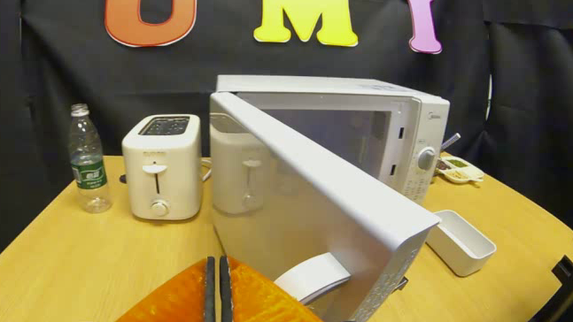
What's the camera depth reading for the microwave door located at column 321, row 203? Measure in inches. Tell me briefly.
5.6in or so.

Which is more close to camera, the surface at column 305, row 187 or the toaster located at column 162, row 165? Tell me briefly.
The nearer one is the surface at column 305, row 187.

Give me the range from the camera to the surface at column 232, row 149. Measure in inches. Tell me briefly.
Maybe 10.7in.

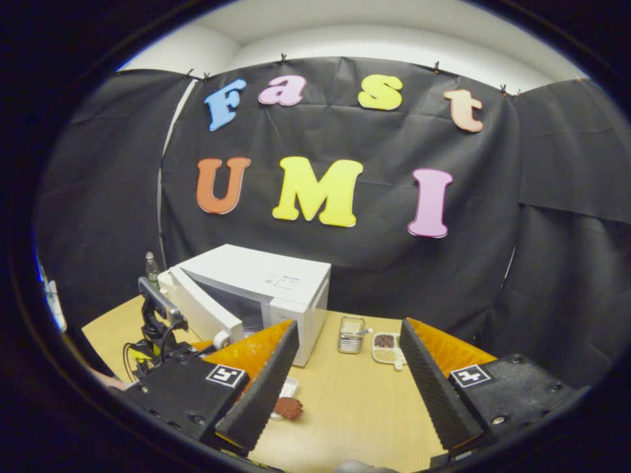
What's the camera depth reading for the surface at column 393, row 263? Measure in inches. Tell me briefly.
31.6in or so.

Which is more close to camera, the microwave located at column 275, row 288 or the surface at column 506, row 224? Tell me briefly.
The nearer one is the microwave located at column 275, row 288.

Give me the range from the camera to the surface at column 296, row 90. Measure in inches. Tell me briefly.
Maybe 30.6in.

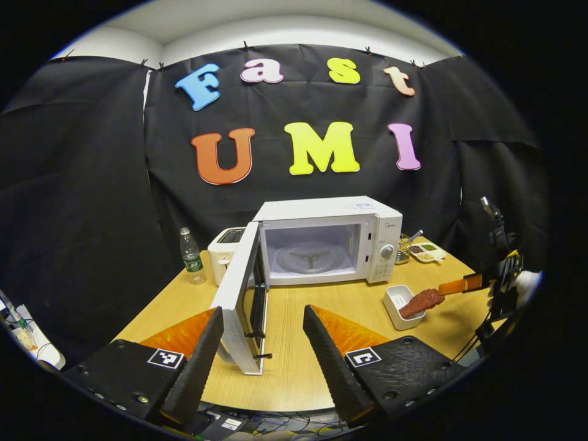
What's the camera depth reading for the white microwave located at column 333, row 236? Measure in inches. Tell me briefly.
27.1in or so.

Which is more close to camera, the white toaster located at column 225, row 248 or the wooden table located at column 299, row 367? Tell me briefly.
The nearer one is the wooden table.

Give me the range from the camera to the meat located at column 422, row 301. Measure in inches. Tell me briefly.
Maybe 13.4in.

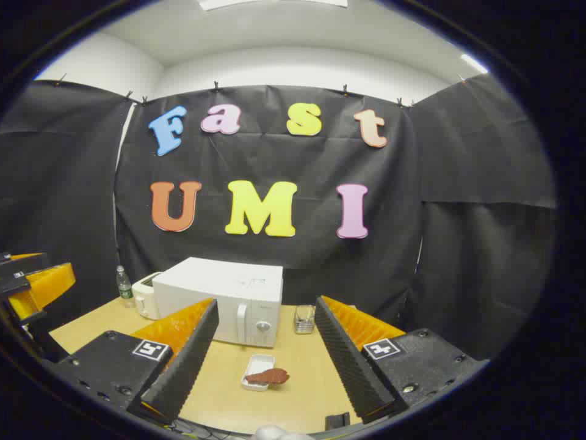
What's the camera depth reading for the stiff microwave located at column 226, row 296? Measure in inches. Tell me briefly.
19.2in or so.

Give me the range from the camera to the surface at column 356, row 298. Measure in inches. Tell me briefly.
Maybe 38.7in.

